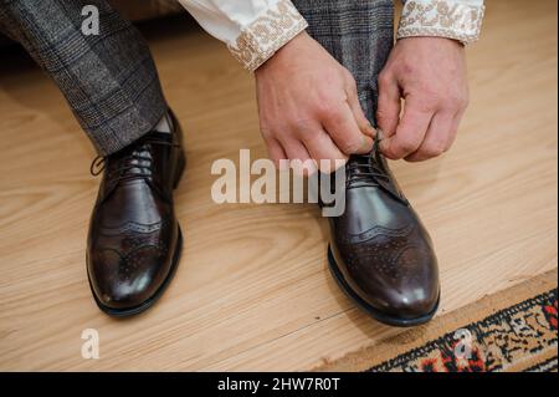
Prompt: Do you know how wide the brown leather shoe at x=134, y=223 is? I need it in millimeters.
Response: About 104 millimeters.

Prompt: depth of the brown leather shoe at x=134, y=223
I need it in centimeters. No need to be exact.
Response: About 70 centimeters.

